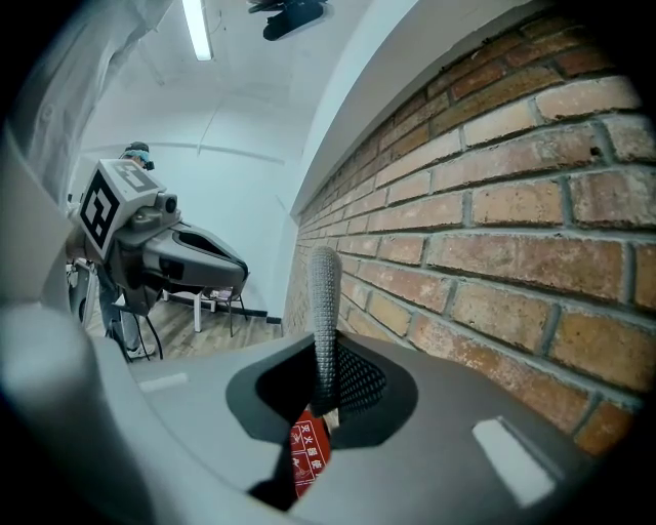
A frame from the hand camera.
- Is the surface at <367, 132> nearer the camera than the surface at <204, 147>, or is it the reverse? Answer in a sentence.
- Weighing the surface at <367, 132> against the surface at <204, 147> for camera distance, the nearer is the surface at <367, 132>.
- From the camera, how far is the surface at <233, 337>? Answer in a sentence.
- The surface at <233, 337> appears at a camera distance of 1.36 metres.
- What's the camera's distance to the surface at <206, 159>? Answer in a sentence.
- Along the camera's viewing axis, the surface at <206, 159> is 1.54 metres out.
